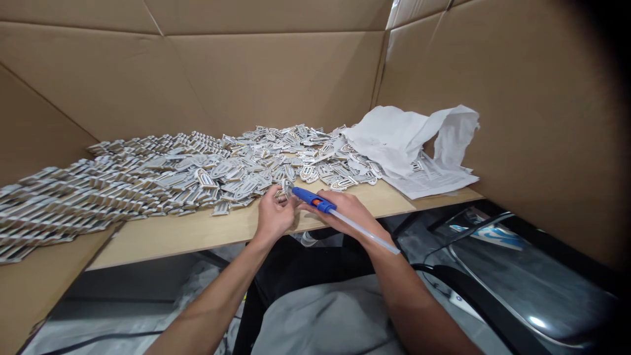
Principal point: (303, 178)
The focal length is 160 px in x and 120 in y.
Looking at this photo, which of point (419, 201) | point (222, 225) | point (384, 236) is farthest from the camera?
point (419, 201)

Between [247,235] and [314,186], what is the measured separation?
0.225m

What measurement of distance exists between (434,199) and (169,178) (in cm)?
61.1

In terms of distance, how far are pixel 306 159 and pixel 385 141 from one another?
23.6 cm

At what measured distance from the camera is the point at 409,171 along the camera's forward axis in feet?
1.385

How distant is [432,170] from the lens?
463 mm

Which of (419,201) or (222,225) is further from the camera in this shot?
(419,201)

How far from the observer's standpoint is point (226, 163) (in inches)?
16.79

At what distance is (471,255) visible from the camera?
96.1cm

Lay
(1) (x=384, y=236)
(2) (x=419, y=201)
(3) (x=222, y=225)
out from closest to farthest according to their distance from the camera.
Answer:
(1) (x=384, y=236), (3) (x=222, y=225), (2) (x=419, y=201)

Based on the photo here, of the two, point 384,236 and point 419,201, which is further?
point 419,201

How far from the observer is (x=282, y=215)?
28.2 cm

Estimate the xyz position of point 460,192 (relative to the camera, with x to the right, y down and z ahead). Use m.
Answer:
(0.379, 0.044, 0.378)

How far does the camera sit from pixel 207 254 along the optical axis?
621 mm

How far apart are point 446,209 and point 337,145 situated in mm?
1128

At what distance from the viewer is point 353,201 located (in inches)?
10.31

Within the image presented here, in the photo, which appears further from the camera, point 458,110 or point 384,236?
point 458,110

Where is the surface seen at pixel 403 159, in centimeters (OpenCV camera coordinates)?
(25.1, -6.4, 39.6)

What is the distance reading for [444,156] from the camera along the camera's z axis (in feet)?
1.373

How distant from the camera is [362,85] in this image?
0.680 meters

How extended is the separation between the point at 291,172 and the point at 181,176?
0.880 ft

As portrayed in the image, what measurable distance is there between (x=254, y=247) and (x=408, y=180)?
0.433 m

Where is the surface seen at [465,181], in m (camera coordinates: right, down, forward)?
(0.393, 0.009, 0.380)
